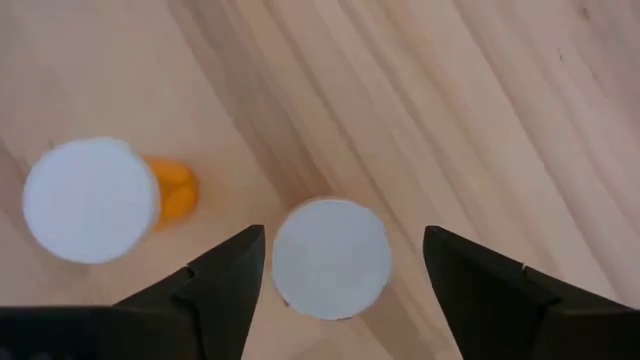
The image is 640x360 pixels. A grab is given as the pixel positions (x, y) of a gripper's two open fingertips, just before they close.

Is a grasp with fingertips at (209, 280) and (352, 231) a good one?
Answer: No

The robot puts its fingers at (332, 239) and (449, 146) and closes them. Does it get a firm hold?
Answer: No

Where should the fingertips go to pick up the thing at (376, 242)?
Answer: [[257, 279], [389, 211]]

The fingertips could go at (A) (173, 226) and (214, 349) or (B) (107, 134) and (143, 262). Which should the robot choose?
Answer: B

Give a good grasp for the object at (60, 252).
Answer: [[122, 121], [138, 271]]

